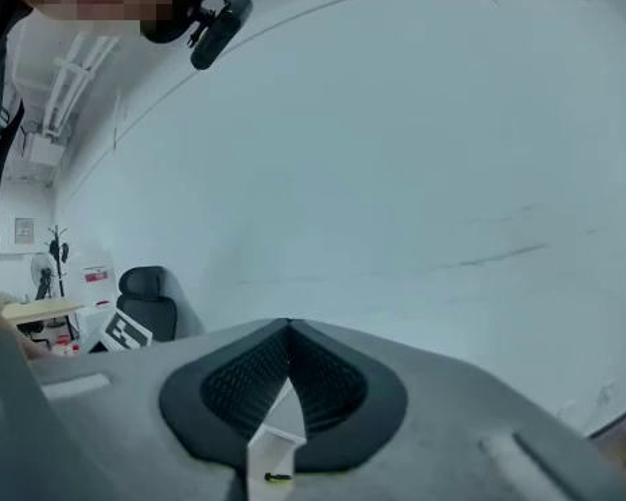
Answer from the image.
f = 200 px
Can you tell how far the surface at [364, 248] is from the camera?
Roughly 23.3 inches from the viewpoint.
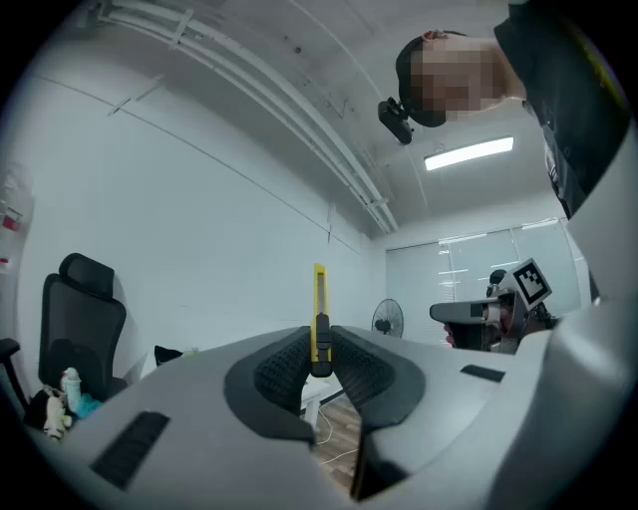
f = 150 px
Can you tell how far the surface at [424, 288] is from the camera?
Roughly 80.1 inches from the viewpoint.
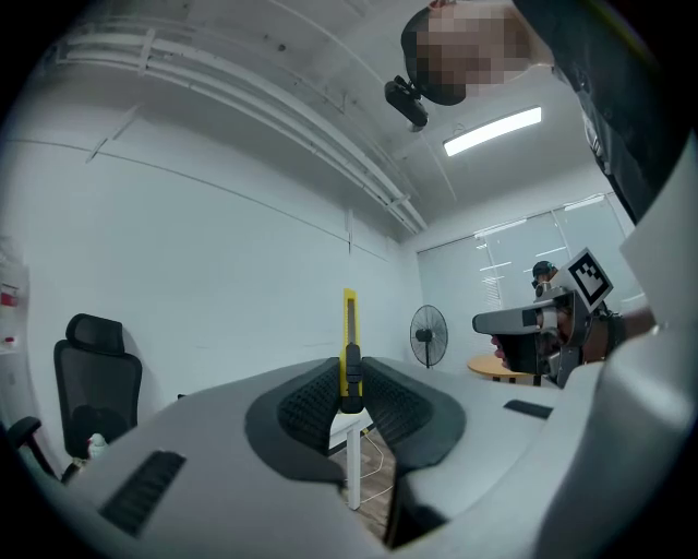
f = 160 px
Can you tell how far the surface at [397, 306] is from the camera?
Roughly 93.8 inches from the viewpoint.
